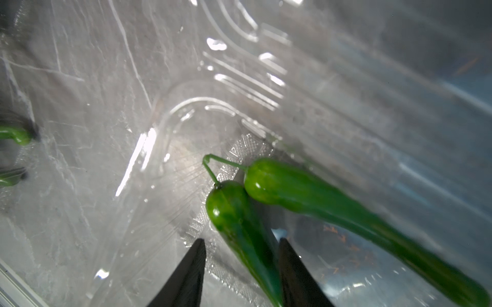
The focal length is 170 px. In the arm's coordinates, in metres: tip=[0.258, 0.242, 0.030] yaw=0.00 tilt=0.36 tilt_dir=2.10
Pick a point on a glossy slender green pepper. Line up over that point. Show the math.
Glossy slender green pepper: pixel (229, 210)
Going straight down, the gripper lands at: (242, 248)
Error right in the image ≈ -0.006 m
Error up in the image ≈ 0.022 m
Image right, in the arm's axes = (cos(yaw), sin(yaw)) = (cos(0.00), sin(0.00)) = (1.000, 0.000)
Image up, in the arm's axes = (-sin(yaw), cos(yaw)) = (0.000, 1.000)
Move = error right × image right + error up × image up = -0.006 × (1.000, 0.000) + 0.022 × (0.000, 1.000) = (-0.006, 0.022) m
Target = tip + move = (0.258, 0.242) + (-0.006, 0.022) = (0.252, 0.264) m
Distance to move = √((-0.006)² + 0.022²) = 0.023 m
Lined up before the move (within 0.02 m)? 0.023 ≥ 0.02, so no
